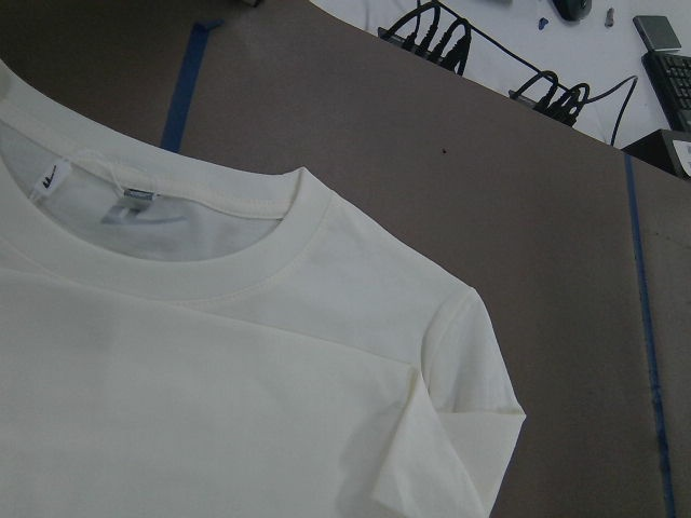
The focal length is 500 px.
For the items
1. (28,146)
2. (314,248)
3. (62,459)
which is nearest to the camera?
(62,459)

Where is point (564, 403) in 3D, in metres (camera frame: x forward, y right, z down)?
(0.360, 0.156, 0.101)

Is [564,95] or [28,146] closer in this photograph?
[28,146]

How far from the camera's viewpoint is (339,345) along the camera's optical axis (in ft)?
0.96

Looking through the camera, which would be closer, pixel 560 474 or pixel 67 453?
pixel 67 453

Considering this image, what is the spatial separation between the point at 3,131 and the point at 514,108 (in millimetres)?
372

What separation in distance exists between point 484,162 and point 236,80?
19.8 centimetres

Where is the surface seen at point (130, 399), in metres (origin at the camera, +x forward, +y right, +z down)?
(0.236, -0.102, 0.065)

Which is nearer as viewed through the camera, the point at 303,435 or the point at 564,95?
the point at 303,435

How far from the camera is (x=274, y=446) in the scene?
0.854ft

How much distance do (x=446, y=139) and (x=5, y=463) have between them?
1.091 feet

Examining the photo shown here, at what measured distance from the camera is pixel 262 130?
312 millimetres

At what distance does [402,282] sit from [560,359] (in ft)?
0.47

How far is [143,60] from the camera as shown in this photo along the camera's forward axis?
0.29 meters

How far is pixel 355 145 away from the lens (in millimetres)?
342

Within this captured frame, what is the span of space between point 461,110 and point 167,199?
9.66 inches

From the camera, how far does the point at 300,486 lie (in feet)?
0.85

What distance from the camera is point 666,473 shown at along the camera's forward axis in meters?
0.39

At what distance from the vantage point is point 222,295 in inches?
10.67

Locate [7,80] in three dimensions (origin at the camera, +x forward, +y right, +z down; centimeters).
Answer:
(25.0, -17.0, -9.1)

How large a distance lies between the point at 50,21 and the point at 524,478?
1.285 ft

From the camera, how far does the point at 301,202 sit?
1.015 ft

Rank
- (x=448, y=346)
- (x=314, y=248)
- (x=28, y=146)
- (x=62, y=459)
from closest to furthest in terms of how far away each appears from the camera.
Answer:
(x=62, y=459) → (x=28, y=146) → (x=314, y=248) → (x=448, y=346)
